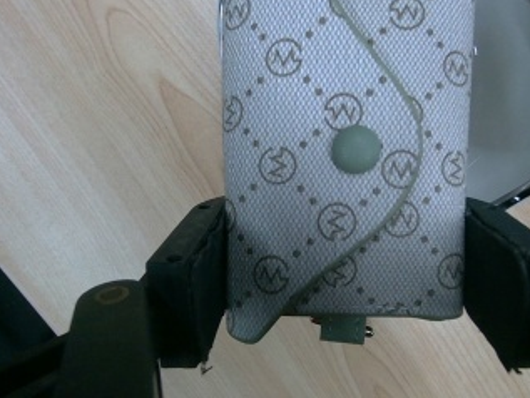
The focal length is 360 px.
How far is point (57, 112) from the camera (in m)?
0.19
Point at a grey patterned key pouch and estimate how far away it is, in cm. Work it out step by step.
Location: (345, 112)
Edges: (226, 169), (463, 169)
Apparent size = 463 - 226 = 237 px
Real size: about 5.4 cm
Distance from the camera = focal length * real size / apparent size = 360 * 5.4 / 237 = 8.2 cm
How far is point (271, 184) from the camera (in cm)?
8.2
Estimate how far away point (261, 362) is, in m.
0.22
